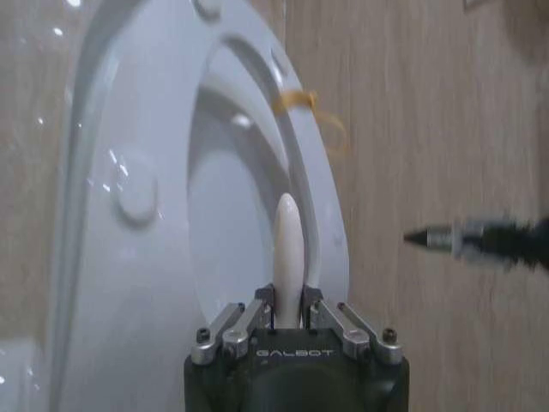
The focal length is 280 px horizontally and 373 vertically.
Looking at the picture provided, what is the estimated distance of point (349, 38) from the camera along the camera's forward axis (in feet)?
2.737

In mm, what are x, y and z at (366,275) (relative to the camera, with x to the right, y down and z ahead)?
(232, 134, 727)

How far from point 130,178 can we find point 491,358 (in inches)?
26.45

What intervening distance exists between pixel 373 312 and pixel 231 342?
66.8 centimetres

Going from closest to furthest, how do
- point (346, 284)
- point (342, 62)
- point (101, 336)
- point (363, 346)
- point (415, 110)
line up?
point (363, 346)
point (101, 336)
point (346, 284)
point (415, 110)
point (342, 62)

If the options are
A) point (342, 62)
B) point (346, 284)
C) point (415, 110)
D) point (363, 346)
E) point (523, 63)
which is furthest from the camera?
point (342, 62)

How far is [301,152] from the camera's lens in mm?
407

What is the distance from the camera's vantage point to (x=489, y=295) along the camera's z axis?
0.553 meters

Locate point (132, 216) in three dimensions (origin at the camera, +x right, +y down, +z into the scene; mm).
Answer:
(-112, 5, 213)

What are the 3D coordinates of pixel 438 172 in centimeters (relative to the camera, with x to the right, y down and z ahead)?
(37.0, -6.0, 63.6)

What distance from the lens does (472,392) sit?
0.555 meters

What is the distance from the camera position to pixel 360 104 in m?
0.789

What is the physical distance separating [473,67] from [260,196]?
0.541 meters

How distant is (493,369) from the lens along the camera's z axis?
53.7 cm

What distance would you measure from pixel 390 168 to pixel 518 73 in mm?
283

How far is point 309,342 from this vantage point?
117 millimetres

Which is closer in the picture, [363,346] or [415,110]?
[363,346]

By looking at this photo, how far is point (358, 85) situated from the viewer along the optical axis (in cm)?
79.9

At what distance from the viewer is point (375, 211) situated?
2.391 feet

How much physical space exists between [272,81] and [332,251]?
0.668ft

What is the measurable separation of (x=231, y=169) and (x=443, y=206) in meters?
0.490

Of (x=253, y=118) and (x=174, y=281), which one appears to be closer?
(x=174, y=281)
